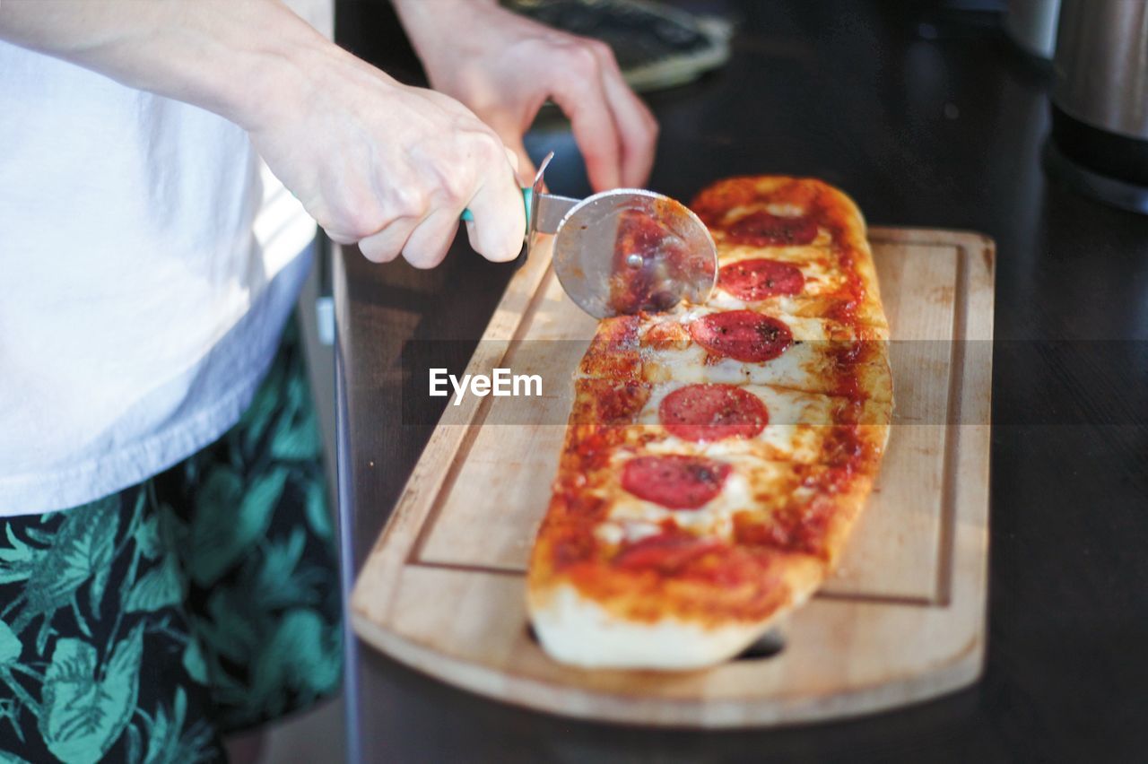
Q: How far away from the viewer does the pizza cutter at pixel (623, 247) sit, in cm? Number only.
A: 81.7
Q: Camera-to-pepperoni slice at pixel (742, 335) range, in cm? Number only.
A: 80.2
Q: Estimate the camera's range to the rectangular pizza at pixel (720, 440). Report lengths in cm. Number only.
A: 73.4
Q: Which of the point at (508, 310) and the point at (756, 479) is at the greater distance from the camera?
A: point at (508, 310)
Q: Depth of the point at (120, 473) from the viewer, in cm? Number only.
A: 81.3
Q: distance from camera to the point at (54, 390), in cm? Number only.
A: 78.4
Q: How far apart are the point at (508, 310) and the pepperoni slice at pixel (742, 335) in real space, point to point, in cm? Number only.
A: 11.9
